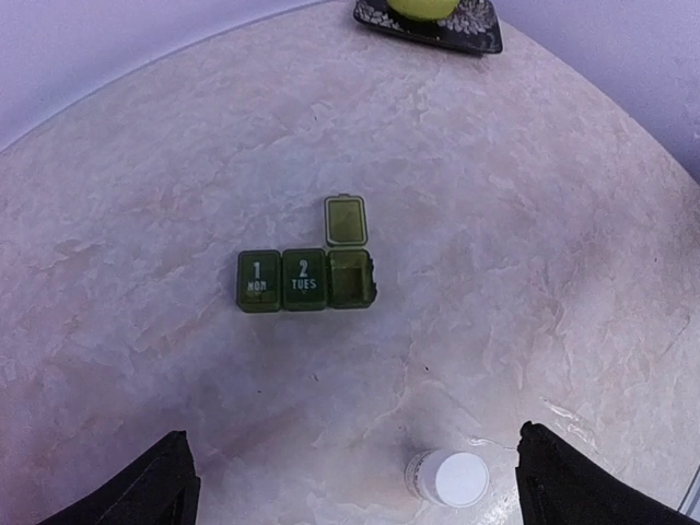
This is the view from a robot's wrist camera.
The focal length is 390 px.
How far from the camera would you say the white round cap is? Roughly is fine. Tell me briefly. -> Roughly 164 mm from the viewpoint.
how much to nudge the hand left or right for the white round cap
Roughly is fine. Answer in a sentence. -> I'd say 53 mm to the right.
